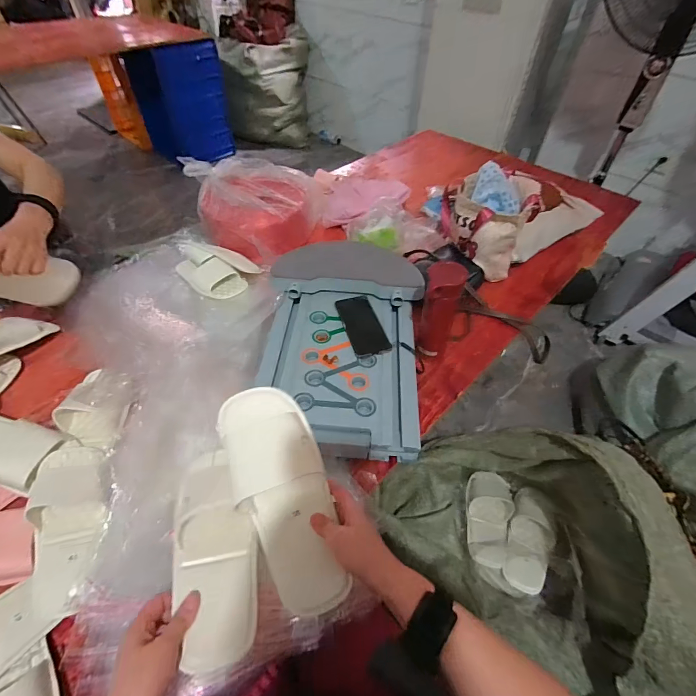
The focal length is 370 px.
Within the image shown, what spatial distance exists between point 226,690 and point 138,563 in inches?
7.69

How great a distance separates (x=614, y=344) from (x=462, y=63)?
153.9cm

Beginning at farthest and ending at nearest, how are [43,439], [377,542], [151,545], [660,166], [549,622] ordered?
[660,166]
[549,622]
[43,439]
[151,545]
[377,542]

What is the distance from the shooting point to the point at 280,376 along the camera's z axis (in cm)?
69.4

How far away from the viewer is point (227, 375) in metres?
0.715

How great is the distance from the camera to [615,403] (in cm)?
123.0

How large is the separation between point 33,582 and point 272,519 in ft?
1.125

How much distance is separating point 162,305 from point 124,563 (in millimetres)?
559

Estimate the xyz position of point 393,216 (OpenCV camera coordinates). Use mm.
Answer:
(131, -376, 1053)

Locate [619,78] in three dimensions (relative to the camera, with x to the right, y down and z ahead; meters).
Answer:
(1.206, -1.197, 1.641)

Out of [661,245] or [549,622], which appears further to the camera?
[661,245]

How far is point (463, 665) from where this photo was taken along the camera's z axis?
0.350 m

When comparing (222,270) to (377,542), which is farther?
(222,270)

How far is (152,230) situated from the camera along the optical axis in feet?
6.734

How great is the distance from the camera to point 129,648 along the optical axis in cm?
36.5

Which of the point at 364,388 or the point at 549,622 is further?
the point at 549,622

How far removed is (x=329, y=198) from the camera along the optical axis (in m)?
1.212

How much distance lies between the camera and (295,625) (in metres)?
0.451

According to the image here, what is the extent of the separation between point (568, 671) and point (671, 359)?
101.9 cm

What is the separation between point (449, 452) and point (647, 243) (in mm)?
2139

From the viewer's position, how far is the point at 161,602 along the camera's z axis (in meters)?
0.423

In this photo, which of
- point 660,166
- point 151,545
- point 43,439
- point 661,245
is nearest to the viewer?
point 151,545

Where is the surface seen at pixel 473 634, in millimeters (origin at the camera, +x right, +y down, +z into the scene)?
(122, 278, 358)
